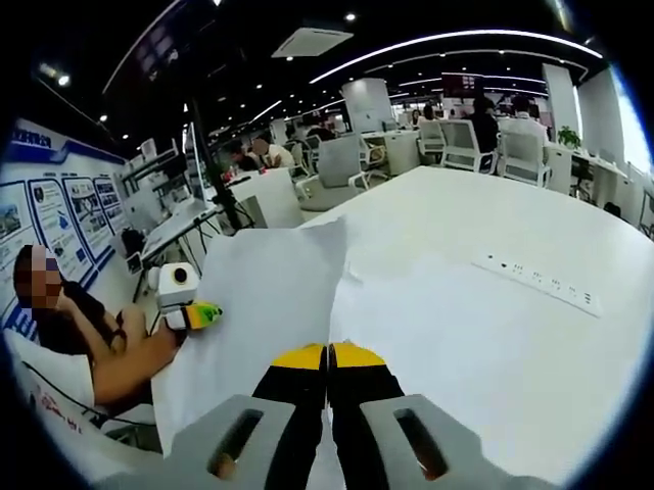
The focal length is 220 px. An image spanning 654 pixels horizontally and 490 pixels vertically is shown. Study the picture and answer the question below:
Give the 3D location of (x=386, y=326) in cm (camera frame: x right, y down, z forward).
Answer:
(7.9, 10.5, 26.7)

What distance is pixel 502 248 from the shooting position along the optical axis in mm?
317

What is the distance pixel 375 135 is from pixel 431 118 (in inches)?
44.00

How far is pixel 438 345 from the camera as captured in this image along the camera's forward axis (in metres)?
0.22

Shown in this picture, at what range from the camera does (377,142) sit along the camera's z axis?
344.9 cm

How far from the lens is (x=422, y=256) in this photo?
0.37 m

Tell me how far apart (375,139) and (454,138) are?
1965 millimetres

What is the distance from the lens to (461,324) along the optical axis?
0.23m

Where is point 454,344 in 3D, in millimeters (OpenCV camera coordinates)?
(155, 118, 210)

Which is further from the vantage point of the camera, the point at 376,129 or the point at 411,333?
the point at 376,129

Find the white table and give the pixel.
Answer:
[460,347]

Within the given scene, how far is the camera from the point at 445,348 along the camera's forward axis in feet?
0.69

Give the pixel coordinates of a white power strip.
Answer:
[538,282]

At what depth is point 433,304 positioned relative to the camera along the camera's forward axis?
0.27m

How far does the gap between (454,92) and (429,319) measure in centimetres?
290.1

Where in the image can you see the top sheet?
[266,306]

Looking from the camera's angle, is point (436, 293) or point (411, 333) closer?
point (411, 333)

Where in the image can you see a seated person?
(72, 327)

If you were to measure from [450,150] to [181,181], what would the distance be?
4.76 metres

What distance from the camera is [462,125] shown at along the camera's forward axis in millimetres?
1457

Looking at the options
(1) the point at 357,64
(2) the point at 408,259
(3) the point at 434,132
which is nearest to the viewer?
(2) the point at 408,259
